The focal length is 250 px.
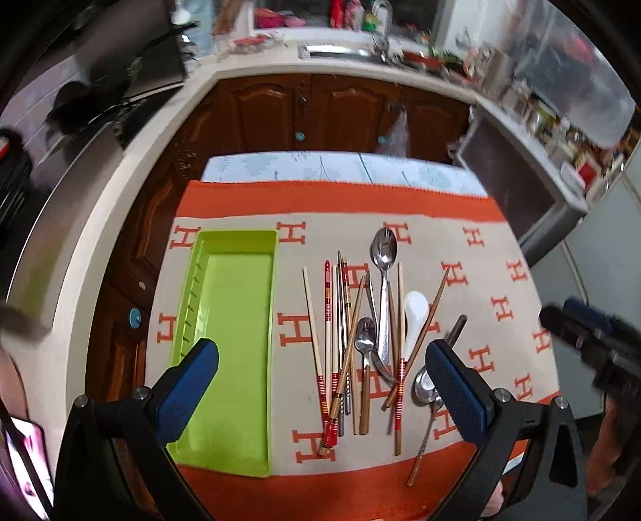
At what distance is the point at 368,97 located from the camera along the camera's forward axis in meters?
0.788

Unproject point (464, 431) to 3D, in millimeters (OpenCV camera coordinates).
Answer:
(53, 59, 64)

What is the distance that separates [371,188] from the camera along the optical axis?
1.434 feet

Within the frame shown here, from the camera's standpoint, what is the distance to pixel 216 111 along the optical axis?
2.389 feet

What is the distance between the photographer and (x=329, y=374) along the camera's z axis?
27.5 cm

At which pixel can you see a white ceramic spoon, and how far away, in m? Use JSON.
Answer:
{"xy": [415, 317], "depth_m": 0.301}

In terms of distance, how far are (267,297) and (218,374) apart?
11.9 cm

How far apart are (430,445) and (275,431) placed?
19.5 cm

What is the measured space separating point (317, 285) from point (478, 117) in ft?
3.536

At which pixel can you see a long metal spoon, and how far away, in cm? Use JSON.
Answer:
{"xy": [383, 257], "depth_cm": 34.8}

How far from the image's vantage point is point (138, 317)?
362 millimetres

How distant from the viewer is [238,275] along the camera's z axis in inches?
12.99

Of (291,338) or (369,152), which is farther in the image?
(369,152)

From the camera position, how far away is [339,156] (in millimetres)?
494

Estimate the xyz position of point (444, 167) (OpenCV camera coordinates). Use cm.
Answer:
(31.3, -26.1, 52.0)

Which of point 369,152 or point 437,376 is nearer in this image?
point 437,376

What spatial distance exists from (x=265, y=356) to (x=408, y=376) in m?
0.181

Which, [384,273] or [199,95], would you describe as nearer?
[384,273]

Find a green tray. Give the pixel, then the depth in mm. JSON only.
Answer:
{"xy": [228, 341], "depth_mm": 284}

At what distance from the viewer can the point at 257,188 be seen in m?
0.414
